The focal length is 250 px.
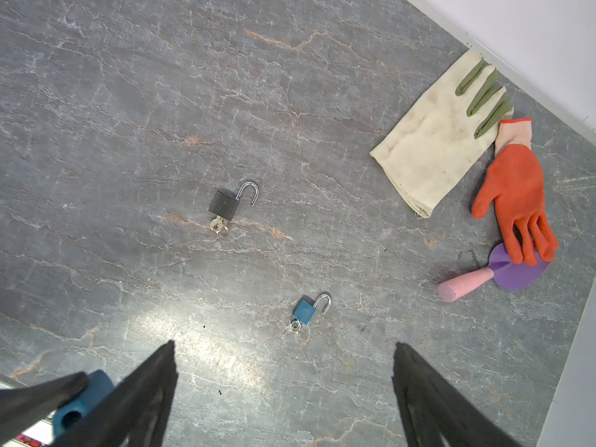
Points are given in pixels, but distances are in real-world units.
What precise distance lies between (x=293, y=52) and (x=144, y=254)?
13.32 inches

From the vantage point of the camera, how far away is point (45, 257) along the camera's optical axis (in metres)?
0.29

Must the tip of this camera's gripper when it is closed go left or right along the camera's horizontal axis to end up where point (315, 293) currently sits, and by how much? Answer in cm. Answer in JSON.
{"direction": "right", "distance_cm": 3.1}

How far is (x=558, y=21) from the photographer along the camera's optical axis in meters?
0.38

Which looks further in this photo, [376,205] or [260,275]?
[376,205]

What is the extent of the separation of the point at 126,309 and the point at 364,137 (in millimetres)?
397

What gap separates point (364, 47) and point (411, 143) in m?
0.16

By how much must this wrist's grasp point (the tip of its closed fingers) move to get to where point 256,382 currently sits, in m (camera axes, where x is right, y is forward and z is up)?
(-0.050, 0.248, -0.154)

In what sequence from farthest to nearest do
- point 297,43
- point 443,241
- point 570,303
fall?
point 570,303 → point 443,241 → point 297,43

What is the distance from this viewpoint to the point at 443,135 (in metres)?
0.40

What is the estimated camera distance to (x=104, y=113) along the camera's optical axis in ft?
1.01

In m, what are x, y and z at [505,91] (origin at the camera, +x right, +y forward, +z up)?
(0.337, 0.422, 0.203)

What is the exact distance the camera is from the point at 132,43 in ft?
1.04

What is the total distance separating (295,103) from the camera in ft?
1.19

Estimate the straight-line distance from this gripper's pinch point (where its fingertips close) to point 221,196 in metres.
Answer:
0.26

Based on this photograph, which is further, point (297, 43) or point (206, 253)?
point (297, 43)

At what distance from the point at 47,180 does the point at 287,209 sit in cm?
30.4

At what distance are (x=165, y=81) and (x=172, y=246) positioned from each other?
0.21 m

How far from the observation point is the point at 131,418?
0.07m

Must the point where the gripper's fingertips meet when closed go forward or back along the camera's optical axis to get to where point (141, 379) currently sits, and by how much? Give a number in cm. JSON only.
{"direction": "back", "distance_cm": 1.8}

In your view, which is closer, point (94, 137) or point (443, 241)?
point (94, 137)

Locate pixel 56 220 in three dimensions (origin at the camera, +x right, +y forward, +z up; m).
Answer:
(-0.301, 0.296, 0.004)

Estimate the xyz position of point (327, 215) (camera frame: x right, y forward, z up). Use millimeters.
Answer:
(42, 369, 11)

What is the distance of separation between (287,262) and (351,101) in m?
0.24

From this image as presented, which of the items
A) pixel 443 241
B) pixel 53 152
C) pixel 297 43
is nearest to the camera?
pixel 53 152

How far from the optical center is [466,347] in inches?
16.28

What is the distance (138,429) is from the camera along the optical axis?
0.258 ft
